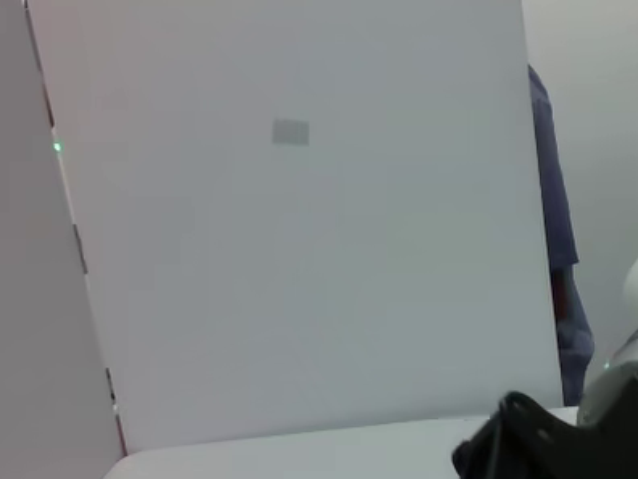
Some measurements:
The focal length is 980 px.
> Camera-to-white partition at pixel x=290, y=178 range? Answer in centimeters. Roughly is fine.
Around 83 centimeters.
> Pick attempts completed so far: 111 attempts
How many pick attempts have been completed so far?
So far, 111 attempts have been completed.
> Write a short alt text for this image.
Pale upright panels around a white surface, seen from a robot's gripper camera.
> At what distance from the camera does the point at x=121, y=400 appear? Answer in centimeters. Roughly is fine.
Around 88 centimeters.
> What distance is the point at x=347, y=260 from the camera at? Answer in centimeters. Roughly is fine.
Around 84 centimeters.
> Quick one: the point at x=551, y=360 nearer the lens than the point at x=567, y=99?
Yes.
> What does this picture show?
A plain pale panel with a small grey rectangle on it stands at the back of a white surface, with another panel to the left, dark blue fabric partly hidden behind the right edge, and a black gripper part in the lower right corner.
